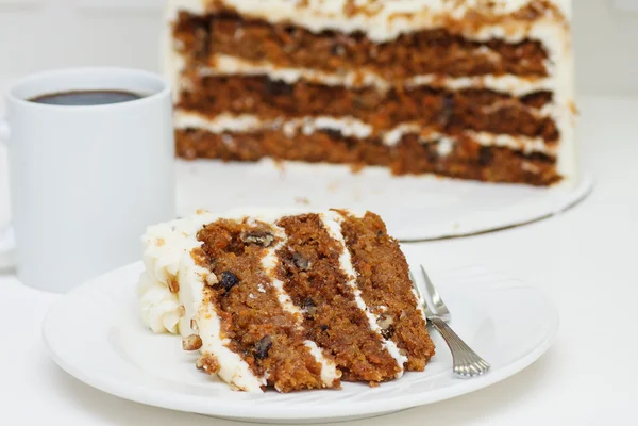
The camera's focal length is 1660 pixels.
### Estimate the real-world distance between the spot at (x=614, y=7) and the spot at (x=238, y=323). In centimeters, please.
Approximately 61.3cm

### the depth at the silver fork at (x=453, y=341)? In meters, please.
Approximately 0.668m

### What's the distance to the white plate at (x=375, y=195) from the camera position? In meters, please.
Approximately 0.979m

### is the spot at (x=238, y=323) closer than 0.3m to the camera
No

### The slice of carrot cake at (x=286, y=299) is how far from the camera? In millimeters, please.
Approximately 687mm

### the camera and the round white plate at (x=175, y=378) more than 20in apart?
Yes

